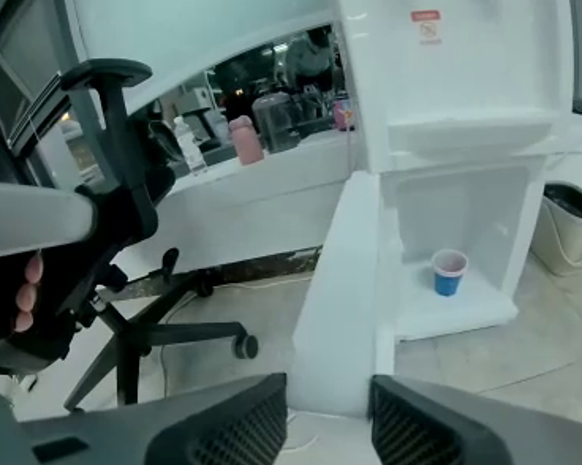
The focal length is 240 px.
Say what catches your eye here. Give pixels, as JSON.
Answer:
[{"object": "water dispenser", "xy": [454, 48]}]

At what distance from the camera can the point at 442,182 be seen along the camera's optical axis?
0.455m

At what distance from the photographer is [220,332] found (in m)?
0.543

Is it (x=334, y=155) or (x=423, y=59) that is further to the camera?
(x=334, y=155)

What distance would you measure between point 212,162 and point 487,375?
1.100 m

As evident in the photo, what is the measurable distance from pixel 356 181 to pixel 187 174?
897mm

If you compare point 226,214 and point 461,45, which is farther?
point 226,214

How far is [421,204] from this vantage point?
1.611ft

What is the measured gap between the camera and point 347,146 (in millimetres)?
573

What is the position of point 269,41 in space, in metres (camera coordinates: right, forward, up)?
(-0.101, 0.766, 0.692)

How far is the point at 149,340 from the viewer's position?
1.821 feet

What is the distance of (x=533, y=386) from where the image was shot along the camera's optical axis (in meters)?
0.249

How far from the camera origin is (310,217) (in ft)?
2.270

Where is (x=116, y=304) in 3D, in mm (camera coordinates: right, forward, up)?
(-885, 1066, -336)

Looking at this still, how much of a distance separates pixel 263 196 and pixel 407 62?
516 millimetres

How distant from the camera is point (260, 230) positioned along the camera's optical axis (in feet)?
2.442

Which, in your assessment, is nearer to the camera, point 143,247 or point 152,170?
point 152,170

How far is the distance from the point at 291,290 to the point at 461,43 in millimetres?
710
